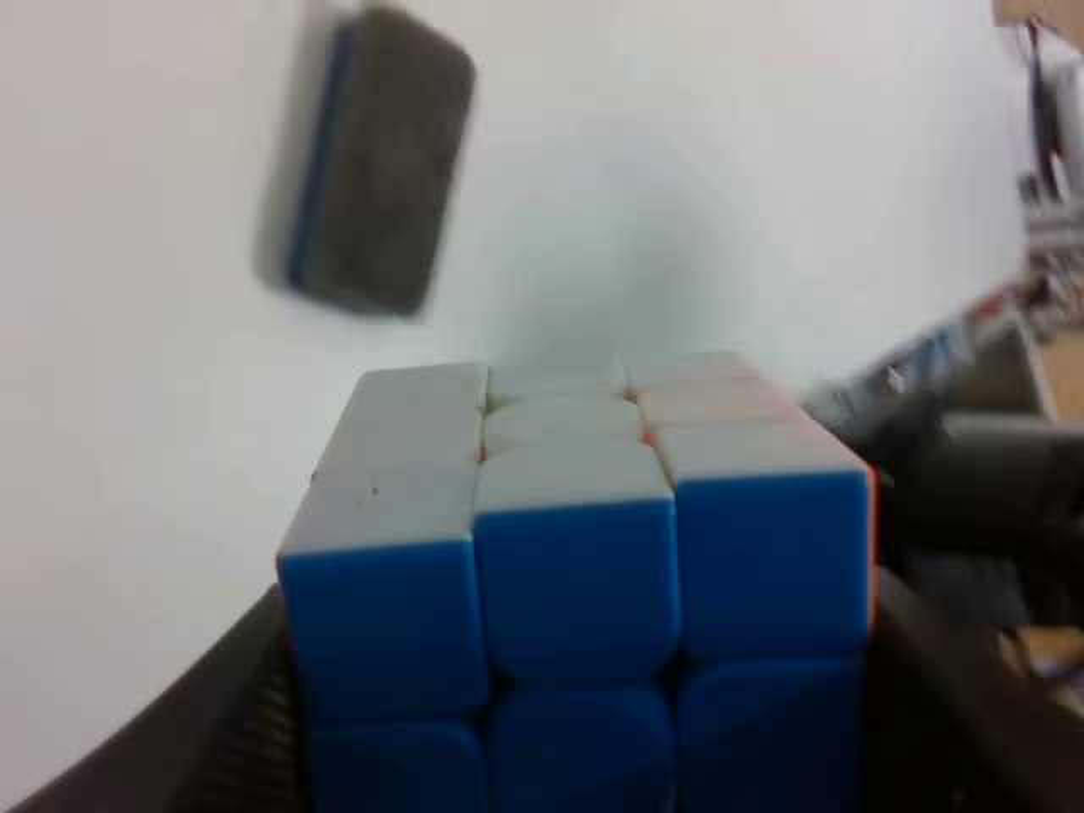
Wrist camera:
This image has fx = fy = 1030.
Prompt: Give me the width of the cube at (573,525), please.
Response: 1.8 cm

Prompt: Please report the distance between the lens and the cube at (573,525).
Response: 9.6 cm

